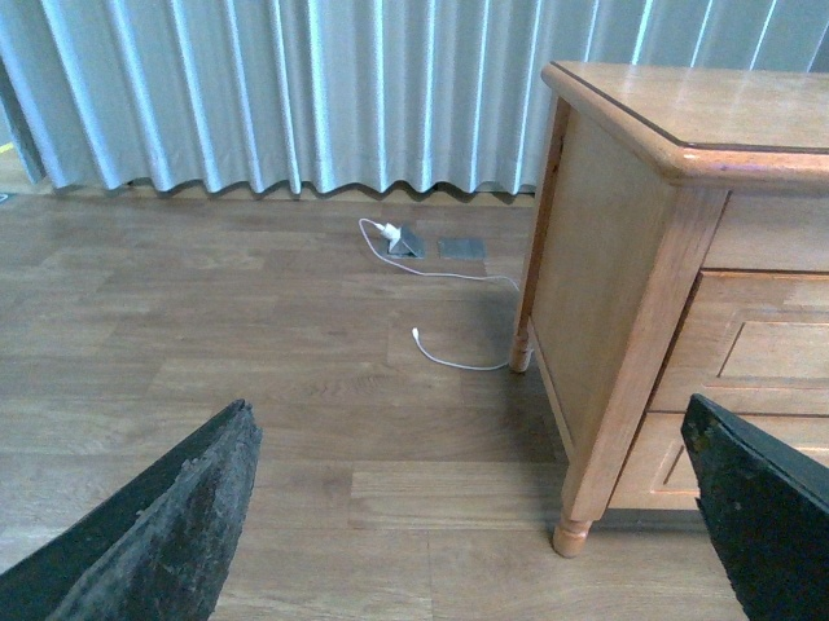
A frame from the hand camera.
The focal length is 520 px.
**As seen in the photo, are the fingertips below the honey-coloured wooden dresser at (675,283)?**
Yes

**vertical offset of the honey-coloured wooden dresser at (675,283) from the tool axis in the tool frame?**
11.1 cm down

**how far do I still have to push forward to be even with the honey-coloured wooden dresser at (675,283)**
Approx. 28.2 cm

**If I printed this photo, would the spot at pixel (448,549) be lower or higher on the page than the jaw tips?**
Lower

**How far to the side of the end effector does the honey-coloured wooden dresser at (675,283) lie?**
19.4 cm to the right

